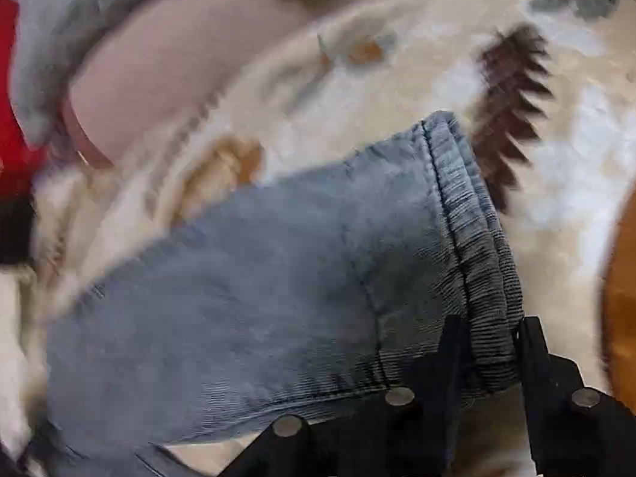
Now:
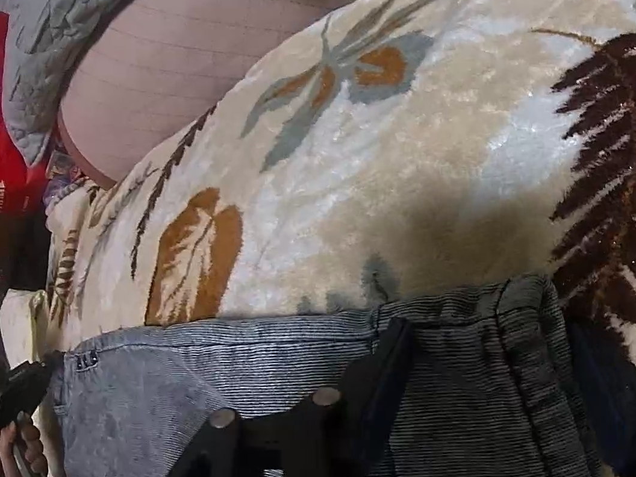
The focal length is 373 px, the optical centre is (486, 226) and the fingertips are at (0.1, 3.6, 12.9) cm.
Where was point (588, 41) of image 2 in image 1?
[498, 35]
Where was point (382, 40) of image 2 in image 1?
[367, 39]
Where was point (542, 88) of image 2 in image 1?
[469, 61]
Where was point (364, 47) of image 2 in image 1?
[353, 43]
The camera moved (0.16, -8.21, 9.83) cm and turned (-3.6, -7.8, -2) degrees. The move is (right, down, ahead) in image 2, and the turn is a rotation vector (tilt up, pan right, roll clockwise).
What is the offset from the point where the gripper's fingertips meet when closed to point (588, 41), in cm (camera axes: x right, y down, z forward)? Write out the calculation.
In image 1: (498, 35)
Lens distortion: too large to triangulate
Estimated depth: about 16.1 cm
Right of the camera: about 5.0 cm
Down from the camera: about -9.1 cm
Offset = (right, down, depth) - fingertips = (5.0, -9.1, 16.1) - (0.1, 3.6, 12.9) = (4.9, -12.7, 3.2) cm
Between the fingers? no
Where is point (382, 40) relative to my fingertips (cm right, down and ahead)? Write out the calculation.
In image 1: (367, 39)
Lens distortion: too large to triangulate
Estimated depth: about 21.0 cm
Right of the camera: about -6.6 cm
Down from the camera: about -11.9 cm
Offset = (right, down, depth) - fingertips = (-6.6, -11.9, 21.0) - (0.1, 3.6, 12.9) = (-6.7, -15.5, 8.1) cm
Between the fingers? no
